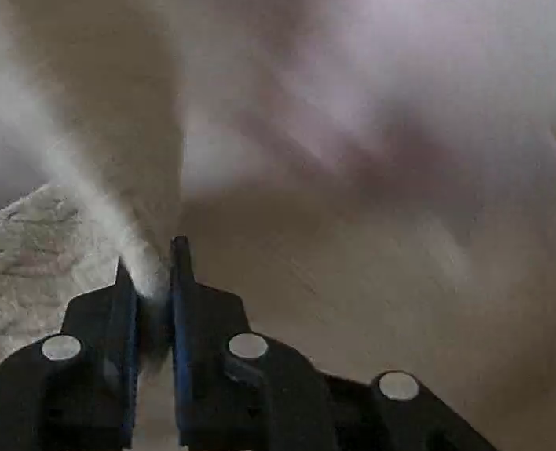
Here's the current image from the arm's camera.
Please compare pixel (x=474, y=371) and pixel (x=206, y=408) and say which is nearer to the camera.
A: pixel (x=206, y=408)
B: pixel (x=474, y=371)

A: pixel (x=206, y=408)

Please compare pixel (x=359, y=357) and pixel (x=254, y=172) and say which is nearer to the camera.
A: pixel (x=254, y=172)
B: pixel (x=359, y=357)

B: pixel (x=359, y=357)

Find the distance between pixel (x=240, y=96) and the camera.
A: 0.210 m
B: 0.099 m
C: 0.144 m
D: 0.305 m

D: 0.305 m

